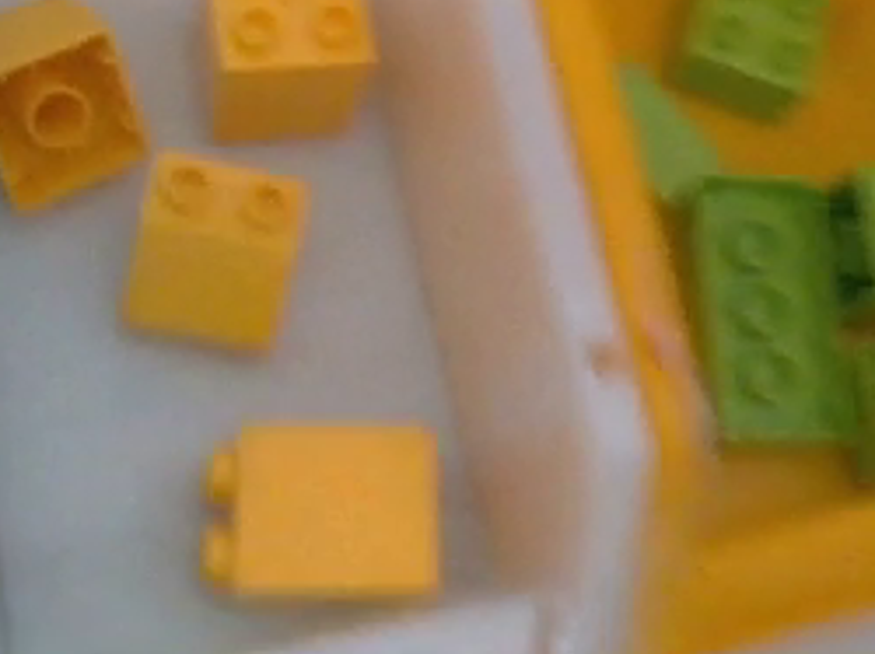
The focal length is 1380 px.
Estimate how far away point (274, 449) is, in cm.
26.1
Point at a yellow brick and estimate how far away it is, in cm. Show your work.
Pixel: (288, 5)
Opposite edges: (212, 38), (373, 32)
Span in pixels = sqrt((373 - 212)^2 + (38 - 32)^2) = 161 px
Physical span ≈ 3.3 cm
Distance = focal length * physical span / span in pixels = 1380 * 3.3 / 161 = 28.3 cm
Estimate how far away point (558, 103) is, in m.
0.251
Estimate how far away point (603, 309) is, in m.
0.239
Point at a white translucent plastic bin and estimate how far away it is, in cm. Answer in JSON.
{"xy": [449, 344], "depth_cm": 30.1}
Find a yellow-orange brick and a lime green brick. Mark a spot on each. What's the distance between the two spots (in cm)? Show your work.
Yellow-orange brick: at (218, 239), depth ≈ 27.4 cm
Lime green brick: at (754, 36), depth ≈ 33.5 cm
Difference in the image plane ≈ 12.9 cm
Depth difference = 33.5 - 27.4 = 6.1 cm
Distance = sqrt(difference in the image plane^2 + depth difference^2) = sqrt(12.9^2 + 6.1^2) = 14.3 cm
